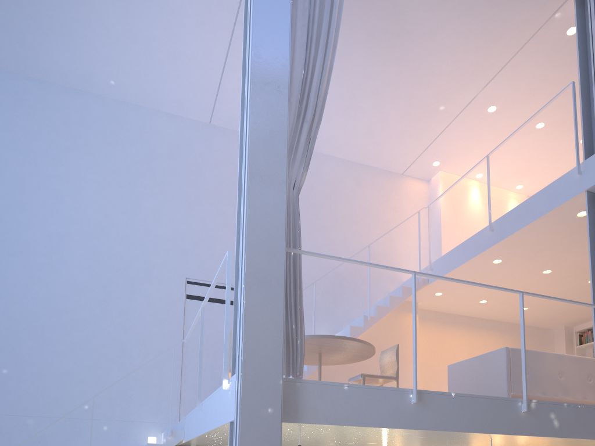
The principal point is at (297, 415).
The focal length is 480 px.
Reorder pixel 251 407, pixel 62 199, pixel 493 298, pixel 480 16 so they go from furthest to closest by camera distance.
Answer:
pixel 493 298 > pixel 62 199 > pixel 480 16 > pixel 251 407

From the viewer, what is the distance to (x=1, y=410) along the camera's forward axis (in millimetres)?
3021

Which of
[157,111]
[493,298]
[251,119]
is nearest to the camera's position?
[251,119]

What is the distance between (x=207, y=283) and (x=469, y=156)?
8.14 ft

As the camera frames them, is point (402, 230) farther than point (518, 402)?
Yes

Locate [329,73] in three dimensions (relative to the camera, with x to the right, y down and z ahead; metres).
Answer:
(0.14, -1.48, 2.07)

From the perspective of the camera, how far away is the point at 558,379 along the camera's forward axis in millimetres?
2660

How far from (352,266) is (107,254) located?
6.28 feet

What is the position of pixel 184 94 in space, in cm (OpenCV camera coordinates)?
(-81, -230, 344)

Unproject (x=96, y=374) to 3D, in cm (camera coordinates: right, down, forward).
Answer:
(-136, -27, 324)

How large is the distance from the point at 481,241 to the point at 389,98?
4.13ft

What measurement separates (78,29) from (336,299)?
240cm

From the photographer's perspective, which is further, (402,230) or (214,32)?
(402,230)

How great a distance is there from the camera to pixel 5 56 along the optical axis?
3137mm

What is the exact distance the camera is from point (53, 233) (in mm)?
3238

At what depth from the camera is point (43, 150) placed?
327 centimetres

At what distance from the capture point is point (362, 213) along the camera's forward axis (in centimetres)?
411

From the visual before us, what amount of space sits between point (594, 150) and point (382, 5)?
1459 millimetres

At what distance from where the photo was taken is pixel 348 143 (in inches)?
154

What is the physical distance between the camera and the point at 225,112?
3599 mm

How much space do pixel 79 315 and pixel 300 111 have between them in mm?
2027

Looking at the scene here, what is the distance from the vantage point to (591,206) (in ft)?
8.28

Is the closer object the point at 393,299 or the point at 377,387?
the point at 377,387
